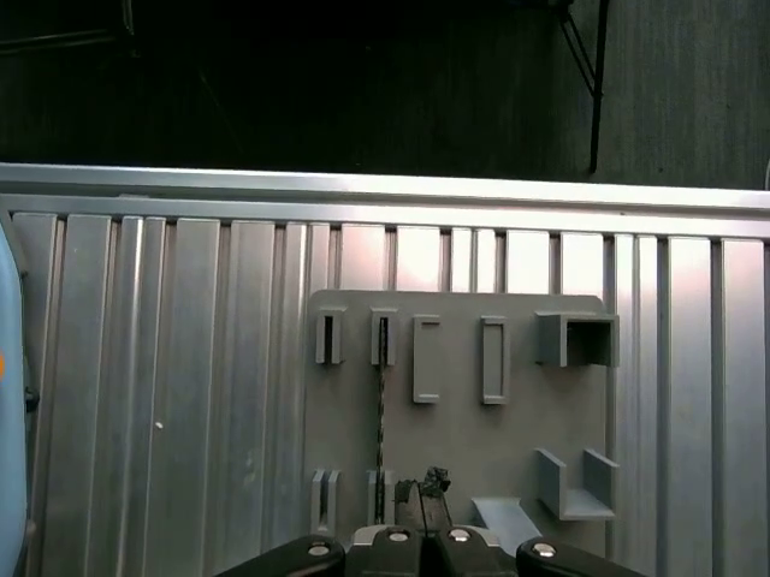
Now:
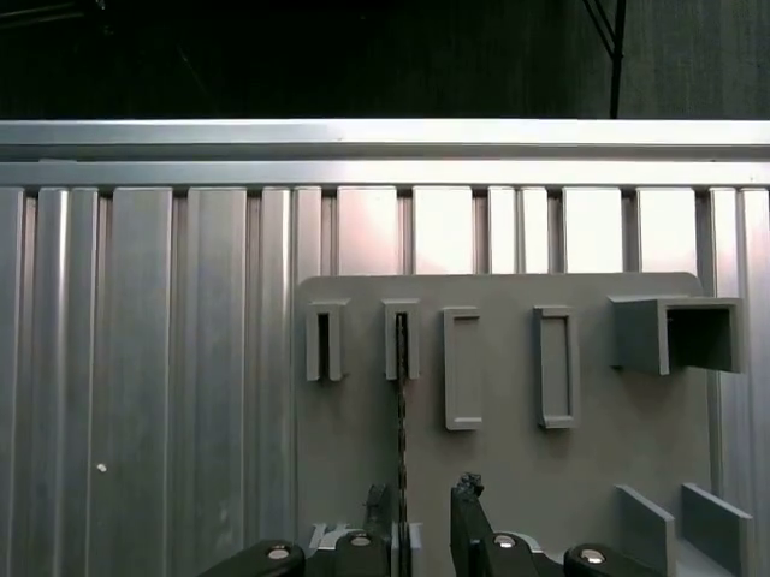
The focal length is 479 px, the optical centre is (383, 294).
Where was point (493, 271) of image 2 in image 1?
[453, 289]
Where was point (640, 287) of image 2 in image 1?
[558, 305]
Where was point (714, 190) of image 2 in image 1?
[617, 236]
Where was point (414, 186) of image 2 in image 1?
[397, 226]
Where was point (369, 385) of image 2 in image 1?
[359, 369]
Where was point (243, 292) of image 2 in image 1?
[269, 298]
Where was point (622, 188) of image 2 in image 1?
[550, 231]
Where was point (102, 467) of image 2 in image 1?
[160, 424]
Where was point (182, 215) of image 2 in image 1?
[226, 240]
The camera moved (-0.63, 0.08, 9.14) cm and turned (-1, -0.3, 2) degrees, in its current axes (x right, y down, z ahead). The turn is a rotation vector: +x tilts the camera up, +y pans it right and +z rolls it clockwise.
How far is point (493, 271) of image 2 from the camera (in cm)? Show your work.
Match in image 1: (453, 289)
Lens distortion: small
With the camera's turn undone = (453, 289) rotated by (1, 0.3, -2) degrees = (455, 278)
Shift in x = 455 - 493 = -38 px
Pixels from centre = 455 - 383 = 72 px
Depth = (focal length * move right - pixels from centre * move ahead) / shift = (479 * (-0.63) - 72 * 9.14) / (-38) = (-301.77 - 658.08) / (-38) = -959.85 / (-38) = 25.3 cm
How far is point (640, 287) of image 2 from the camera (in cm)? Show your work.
Match in image 1: (558, 305)
Lens distortion: small
With the camera's turn undone = (558, 305) rotated by (1, 0.3, -2) degrees = (561, 290)
Shift in x = 561 - 640 = -79 px
Pixels from centre = 561 - 383 = 178 px
Depth = (focal length * move right - pixels from centre * move ahead) / shift = (479 * (-0.63) - 178 * 9.14) / (-79) = (-301.77 - 1626.92) / (-79) = -1928.69 / (-79) = 24.4 cm
